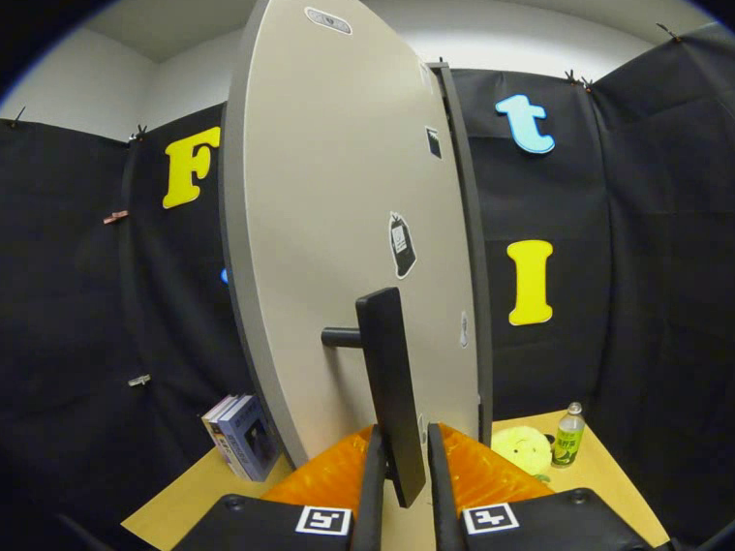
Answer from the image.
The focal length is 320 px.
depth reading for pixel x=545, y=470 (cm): 49.4
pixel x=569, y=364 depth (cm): 89.4
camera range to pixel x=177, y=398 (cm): 91.1
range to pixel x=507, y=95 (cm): 85.7
